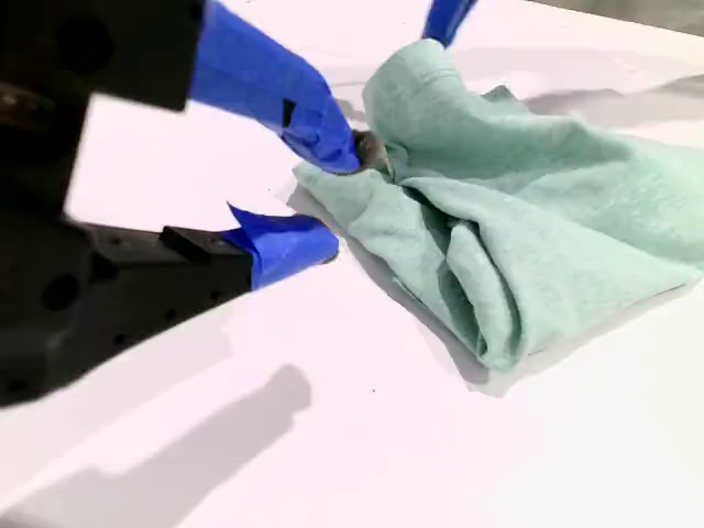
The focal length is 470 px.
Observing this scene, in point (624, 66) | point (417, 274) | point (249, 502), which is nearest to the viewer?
point (249, 502)

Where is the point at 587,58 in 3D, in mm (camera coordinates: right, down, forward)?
(163, -166, 373)

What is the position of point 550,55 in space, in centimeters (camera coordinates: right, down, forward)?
(13.6, -17.2, 37.8)

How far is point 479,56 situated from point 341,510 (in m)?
0.36

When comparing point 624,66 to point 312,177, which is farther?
point 624,66

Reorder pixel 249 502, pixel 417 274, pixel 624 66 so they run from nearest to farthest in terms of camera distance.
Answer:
pixel 249 502 < pixel 417 274 < pixel 624 66

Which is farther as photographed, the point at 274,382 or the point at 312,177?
the point at 312,177

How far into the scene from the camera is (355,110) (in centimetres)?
29.1

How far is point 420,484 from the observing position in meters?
0.12

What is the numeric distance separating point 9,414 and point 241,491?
0.232ft

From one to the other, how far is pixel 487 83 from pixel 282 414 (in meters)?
0.29

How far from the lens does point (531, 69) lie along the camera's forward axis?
35.5 cm

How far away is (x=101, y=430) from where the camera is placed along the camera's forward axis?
0.433 ft

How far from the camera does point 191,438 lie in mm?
131

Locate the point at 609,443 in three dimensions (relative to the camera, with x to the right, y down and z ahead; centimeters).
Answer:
(6.5, 5.8, 13.4)

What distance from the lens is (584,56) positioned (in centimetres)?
37.7

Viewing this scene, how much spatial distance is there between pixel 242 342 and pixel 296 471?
0.05 meters

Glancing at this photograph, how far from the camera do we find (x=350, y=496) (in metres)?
0.12

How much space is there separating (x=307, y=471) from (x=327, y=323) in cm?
5.1

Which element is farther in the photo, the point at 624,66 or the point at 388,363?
the point at 624,66

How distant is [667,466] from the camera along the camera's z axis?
13.1cm

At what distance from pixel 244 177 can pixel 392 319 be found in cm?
11.6

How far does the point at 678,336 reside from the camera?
16.5 cm
